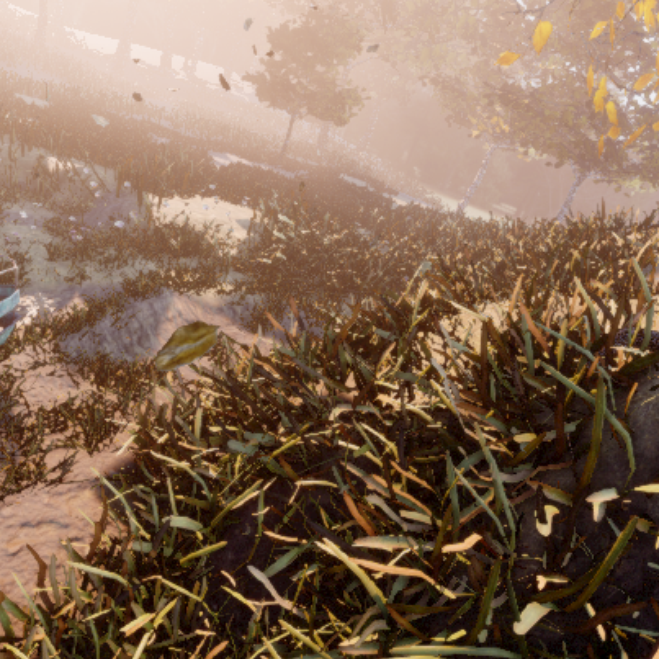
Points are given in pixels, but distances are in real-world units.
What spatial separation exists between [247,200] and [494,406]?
17.4m

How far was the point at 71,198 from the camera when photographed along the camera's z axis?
1650 centimetres

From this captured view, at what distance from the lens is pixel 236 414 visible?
20.6ft

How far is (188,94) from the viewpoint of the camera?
6966cm

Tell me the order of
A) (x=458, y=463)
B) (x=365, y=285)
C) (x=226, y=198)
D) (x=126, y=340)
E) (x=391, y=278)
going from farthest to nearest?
(x=226, y=198), (x=391, y=278), (x=365, y=285), (x=126, y=340), (x=458, y=463)

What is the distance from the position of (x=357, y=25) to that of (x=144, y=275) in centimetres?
2586

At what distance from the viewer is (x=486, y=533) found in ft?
11.1

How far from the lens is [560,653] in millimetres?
3643

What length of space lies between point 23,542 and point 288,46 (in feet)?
103

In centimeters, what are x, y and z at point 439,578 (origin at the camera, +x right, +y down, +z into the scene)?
(83, 192, 405)

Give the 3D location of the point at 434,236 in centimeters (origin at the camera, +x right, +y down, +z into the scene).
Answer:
(415, -376, 2206)

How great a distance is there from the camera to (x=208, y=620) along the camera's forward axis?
206 inches

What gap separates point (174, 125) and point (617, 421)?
40.4m

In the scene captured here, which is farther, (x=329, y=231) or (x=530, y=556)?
(x=329, y=231)

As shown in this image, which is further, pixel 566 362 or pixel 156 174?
pixel 156 174

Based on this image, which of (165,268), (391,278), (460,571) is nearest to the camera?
(460,571)

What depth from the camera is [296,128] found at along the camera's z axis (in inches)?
2998

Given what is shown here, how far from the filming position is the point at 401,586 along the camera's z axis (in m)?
4.10

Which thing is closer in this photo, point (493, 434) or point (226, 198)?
point (493, 434)

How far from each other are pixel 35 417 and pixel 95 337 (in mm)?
2467

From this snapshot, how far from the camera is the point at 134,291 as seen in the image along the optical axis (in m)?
11.1

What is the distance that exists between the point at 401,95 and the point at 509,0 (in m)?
24.8

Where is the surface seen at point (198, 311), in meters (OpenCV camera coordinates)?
(-3.19, -0.42, 12.38)
